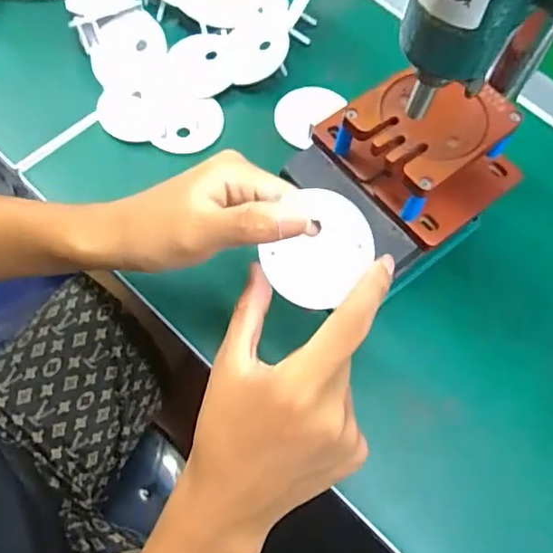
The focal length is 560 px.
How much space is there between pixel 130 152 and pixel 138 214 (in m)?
0.159

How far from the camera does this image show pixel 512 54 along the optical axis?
1.223 feet

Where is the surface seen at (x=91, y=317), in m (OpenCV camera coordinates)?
(-0.175, 0.039, 0.522)

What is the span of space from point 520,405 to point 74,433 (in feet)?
1.249

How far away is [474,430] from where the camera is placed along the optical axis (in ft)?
1.242

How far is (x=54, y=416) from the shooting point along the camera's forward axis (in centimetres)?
50.0

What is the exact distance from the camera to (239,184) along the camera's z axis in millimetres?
302

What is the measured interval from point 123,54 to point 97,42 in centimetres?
2.5

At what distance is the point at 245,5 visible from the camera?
0.513m

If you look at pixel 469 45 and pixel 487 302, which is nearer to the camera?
pixel 469 45

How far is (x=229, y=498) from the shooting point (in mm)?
275

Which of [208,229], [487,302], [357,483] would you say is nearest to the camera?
[208,229]

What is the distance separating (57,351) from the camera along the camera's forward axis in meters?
0.511

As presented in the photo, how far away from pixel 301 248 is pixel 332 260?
0.019 metres

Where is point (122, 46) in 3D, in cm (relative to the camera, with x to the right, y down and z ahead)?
(-12.6, -18.5, 46.3)

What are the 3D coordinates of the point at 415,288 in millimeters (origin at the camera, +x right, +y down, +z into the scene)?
(99, 10, 408)

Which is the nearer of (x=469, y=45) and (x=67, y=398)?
(x=469, y=45)

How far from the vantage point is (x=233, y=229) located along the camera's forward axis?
0.877 ft

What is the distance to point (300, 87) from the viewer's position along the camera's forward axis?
484mm

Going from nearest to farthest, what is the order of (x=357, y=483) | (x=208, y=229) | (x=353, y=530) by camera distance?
(x=208, y=229), (x=357, y=483), (x=353, y=530)

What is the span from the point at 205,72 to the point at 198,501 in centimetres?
34.4

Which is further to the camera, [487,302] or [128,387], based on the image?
[128,387]

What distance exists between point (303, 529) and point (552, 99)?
486mm
